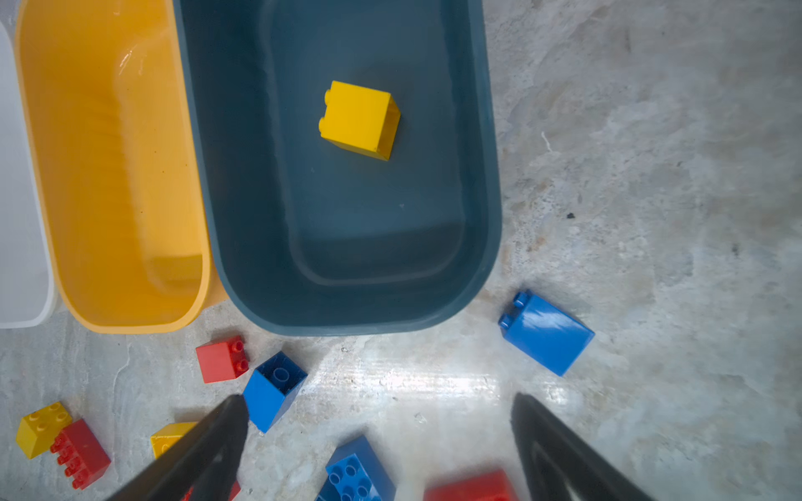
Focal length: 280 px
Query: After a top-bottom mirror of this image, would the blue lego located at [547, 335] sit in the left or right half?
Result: Right
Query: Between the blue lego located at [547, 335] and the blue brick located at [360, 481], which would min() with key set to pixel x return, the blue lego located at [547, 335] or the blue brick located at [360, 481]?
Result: The blue brick
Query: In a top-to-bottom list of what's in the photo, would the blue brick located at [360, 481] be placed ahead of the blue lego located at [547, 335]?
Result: No
